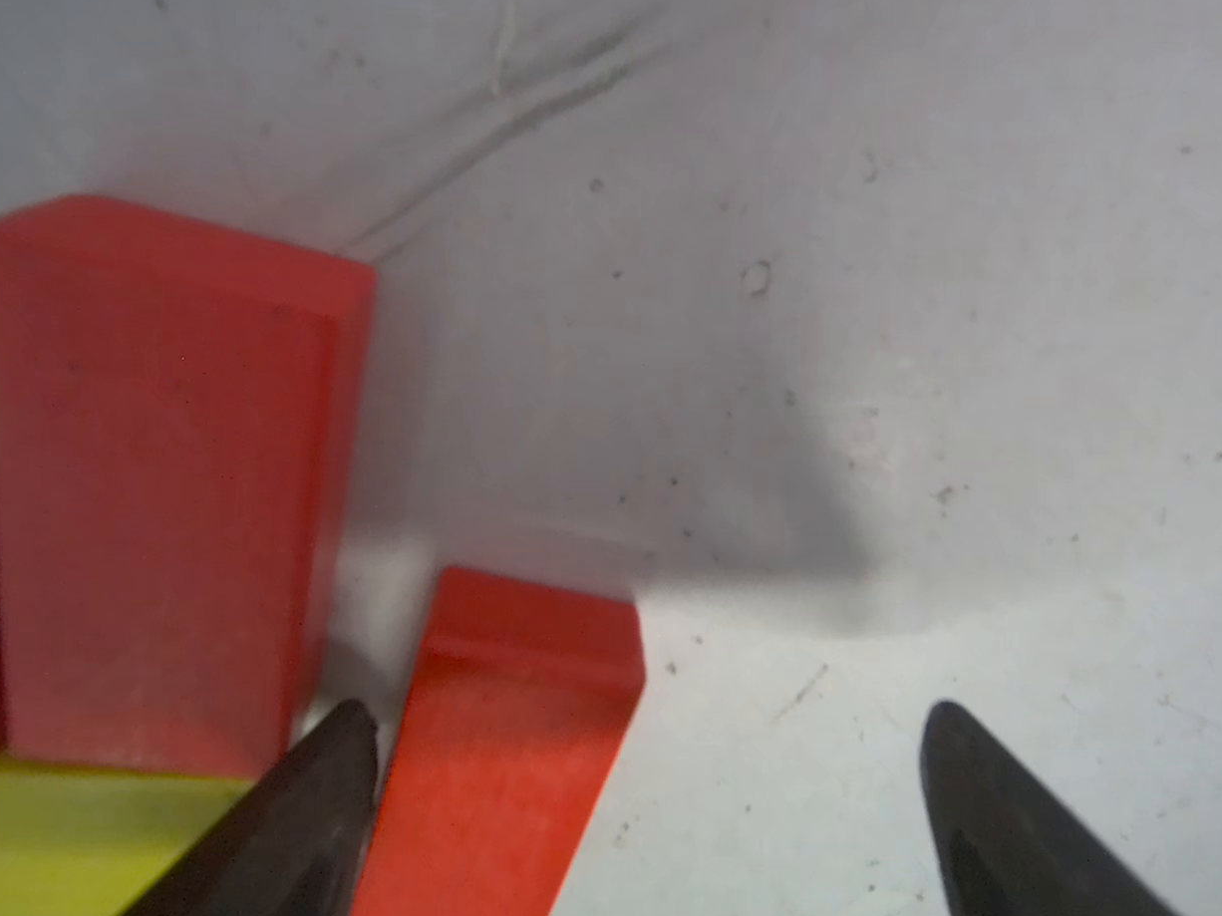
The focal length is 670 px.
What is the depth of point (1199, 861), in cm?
14.5
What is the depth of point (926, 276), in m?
0.084
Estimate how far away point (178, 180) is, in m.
0.070
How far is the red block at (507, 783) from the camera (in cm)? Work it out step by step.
True size: about 2.8 cm
Edges: (394, 754), (593, 806)
Size in the image = sqrt((593 - 394)^2 + (806 - 754)^2) = 206 px
Depth = focal length * true size / size in the image = 670 * 2.8 / 206 = 9.1 cm
